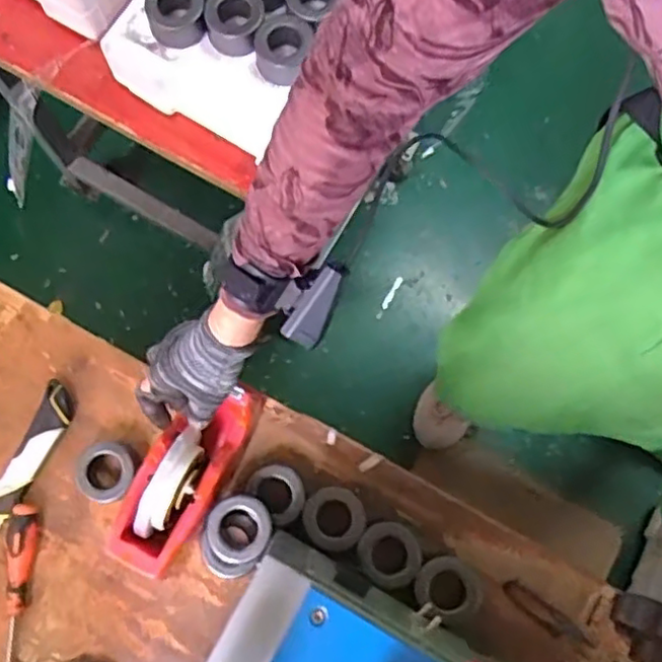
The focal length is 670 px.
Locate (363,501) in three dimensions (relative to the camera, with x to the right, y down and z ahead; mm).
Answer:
(32, 174, 694)

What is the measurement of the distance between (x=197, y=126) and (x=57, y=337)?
283 mm

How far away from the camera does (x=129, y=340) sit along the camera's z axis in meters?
1.340

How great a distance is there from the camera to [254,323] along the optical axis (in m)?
0.530

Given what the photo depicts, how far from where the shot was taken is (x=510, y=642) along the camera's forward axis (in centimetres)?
66.6

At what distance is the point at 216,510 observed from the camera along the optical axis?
2.062 feet

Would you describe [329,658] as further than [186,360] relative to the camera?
No

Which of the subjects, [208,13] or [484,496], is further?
[484,496]

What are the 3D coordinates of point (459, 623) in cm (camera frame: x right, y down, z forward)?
(11.9, 27.4, 64.7)

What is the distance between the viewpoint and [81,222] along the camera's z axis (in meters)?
1.390

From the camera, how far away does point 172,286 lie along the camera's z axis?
1.375 meters

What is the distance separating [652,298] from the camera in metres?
0.515

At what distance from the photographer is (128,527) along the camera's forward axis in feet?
1.965

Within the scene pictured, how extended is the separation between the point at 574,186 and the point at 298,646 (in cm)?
42.3

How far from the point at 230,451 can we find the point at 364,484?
0.147 metres

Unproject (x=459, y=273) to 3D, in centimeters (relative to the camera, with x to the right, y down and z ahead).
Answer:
(25.9, -11.9, 138.7)

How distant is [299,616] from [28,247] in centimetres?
114.2

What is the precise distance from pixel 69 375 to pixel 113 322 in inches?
26.04

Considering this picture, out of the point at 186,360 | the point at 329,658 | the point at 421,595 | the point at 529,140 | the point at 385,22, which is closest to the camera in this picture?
the point at 385,22

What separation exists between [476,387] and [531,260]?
0.676 feet

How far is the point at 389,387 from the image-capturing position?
1.369 meters

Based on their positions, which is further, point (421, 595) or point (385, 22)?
point (421, 595)

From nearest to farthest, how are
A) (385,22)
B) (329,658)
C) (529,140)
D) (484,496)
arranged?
1. (385,22)
2. (329,658)
3. (484,496)
4. (529,140)
